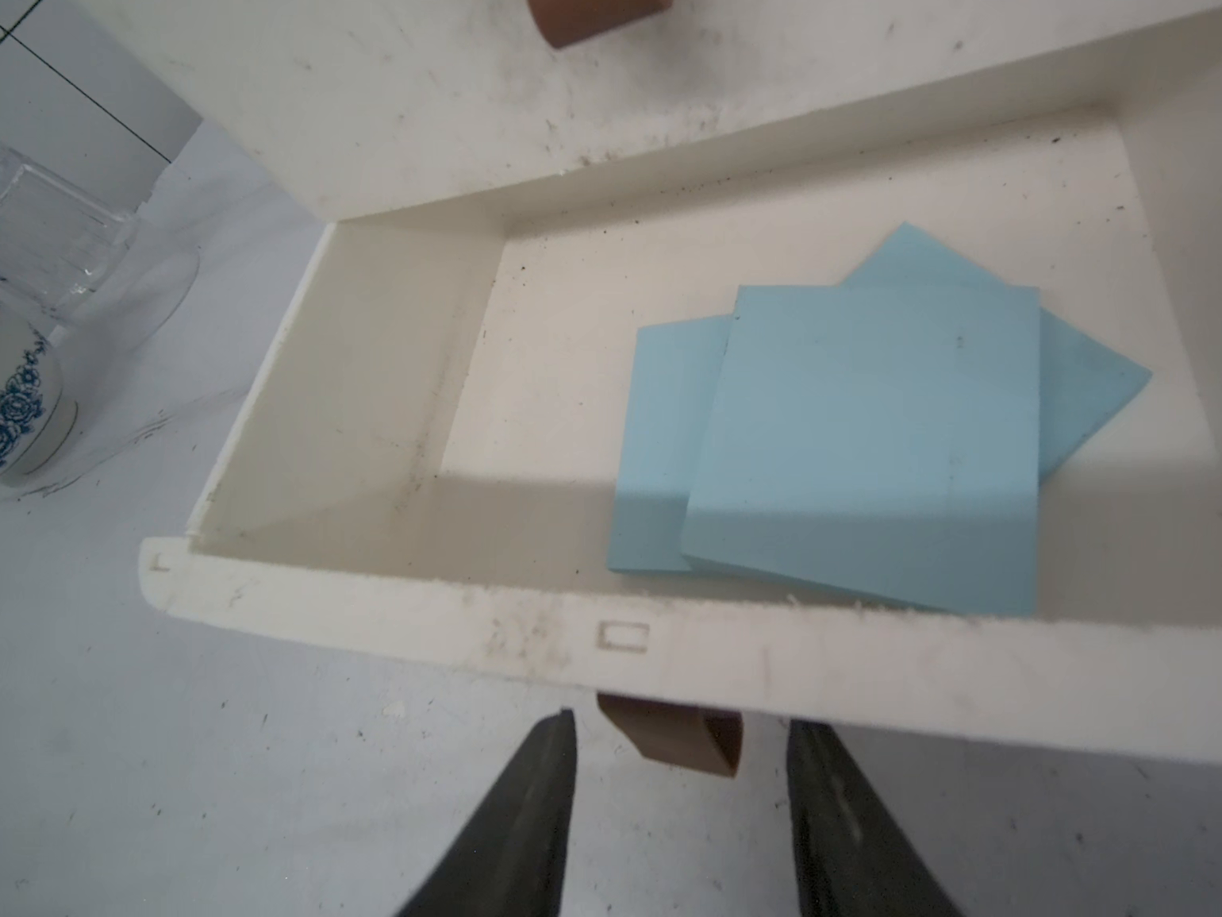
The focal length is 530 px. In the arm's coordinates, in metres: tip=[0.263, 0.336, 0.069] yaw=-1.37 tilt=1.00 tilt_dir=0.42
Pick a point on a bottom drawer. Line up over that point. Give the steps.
Bottom drawer: pixel (515, 632)
Going straight down, the gripper lands at: (746, 748)
Offset right in the picture ≈ -0.022 m
Offset up in the picture ≈ 0.016 m
Picture right, in the arm's axes = (cos(yaw), sin(yaw)) = (cos(-1.37), sin(-1.37)) = (0.199, -0.980)
Picture up, in the arm's axes = (-sin(yaw), cos(yaw)) = (0.980, 0.199)
Move = offset right × picture right + offset up × picture up = -0.022 × (0.199, -0.980) + 0.016 × (0.980, 0.199) = (0.011, 0.025) m
New position = tip + move = (0.263, 0.336) + (0.011, 0.025) = (0.274, 0.361) m
Length of the move = √(0.011² + 0.025²) = 0.027 m
Lined up already (within 0.02 m)? 0.027 ≥ 0.02, so no
